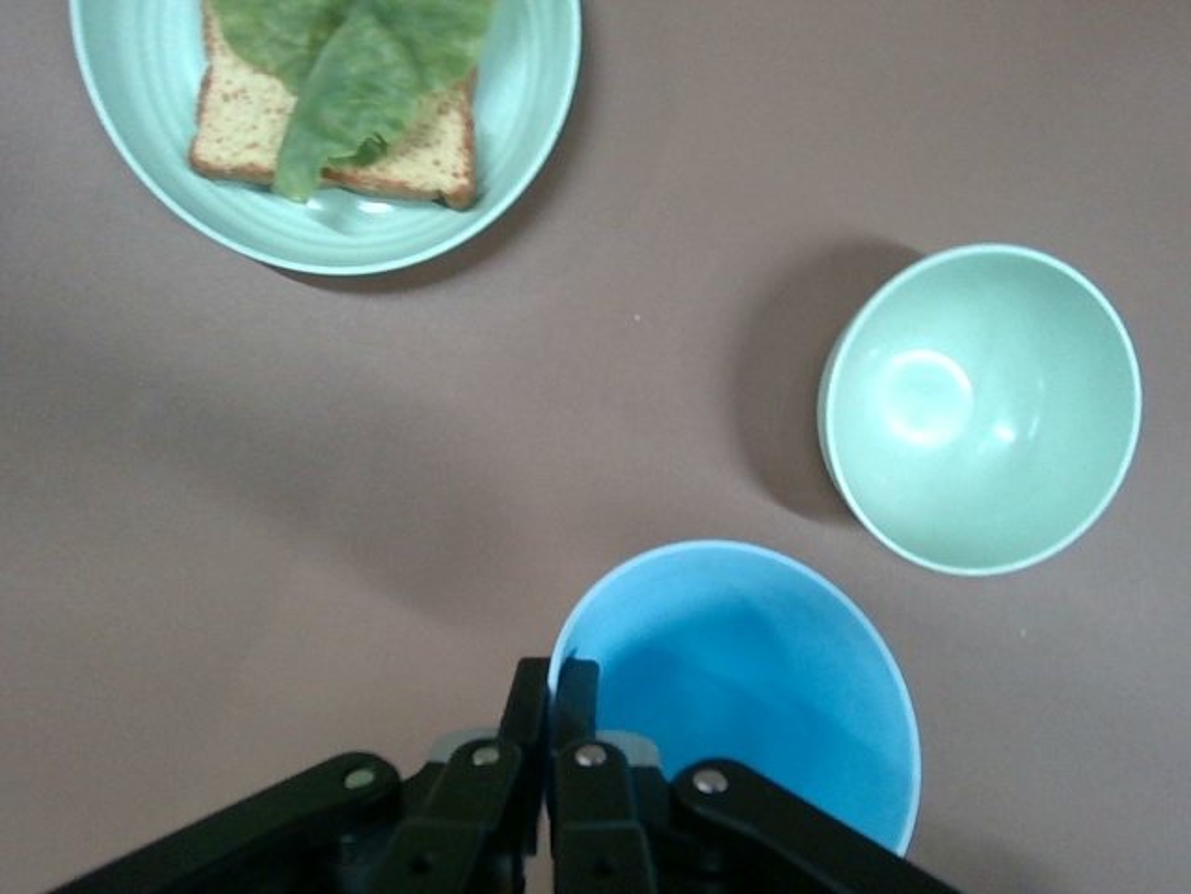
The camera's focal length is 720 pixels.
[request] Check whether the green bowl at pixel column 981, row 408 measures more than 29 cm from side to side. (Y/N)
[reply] N
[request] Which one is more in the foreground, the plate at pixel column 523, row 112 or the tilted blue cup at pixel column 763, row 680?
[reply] The tilted blue cup
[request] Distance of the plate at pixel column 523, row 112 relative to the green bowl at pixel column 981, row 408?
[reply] 25.0 cm
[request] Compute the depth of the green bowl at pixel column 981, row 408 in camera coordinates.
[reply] 33.9 cm
